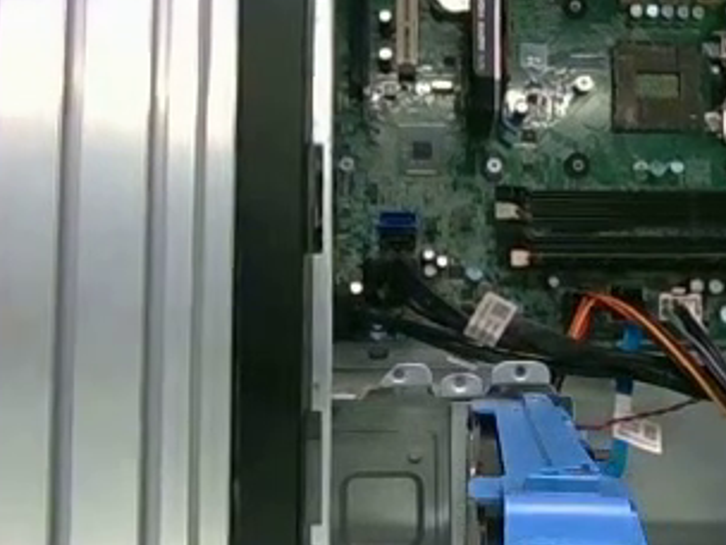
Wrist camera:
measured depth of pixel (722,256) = 0.409m
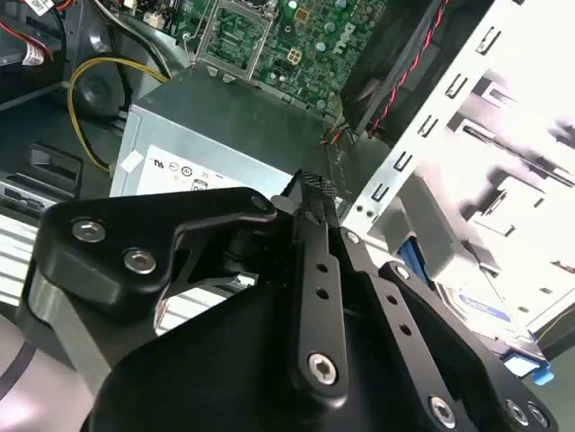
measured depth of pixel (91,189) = 0.266m
